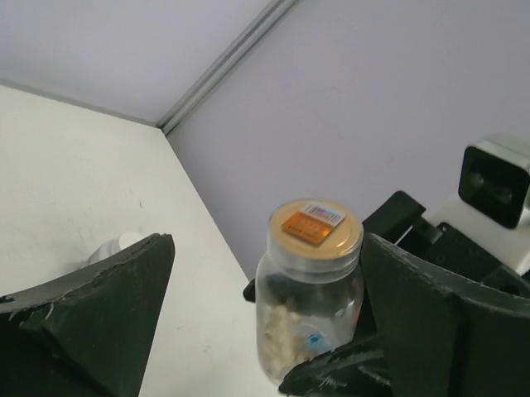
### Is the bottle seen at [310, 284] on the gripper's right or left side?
Right

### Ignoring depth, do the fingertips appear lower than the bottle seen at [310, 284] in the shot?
No

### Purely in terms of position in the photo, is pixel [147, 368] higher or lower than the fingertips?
Lower

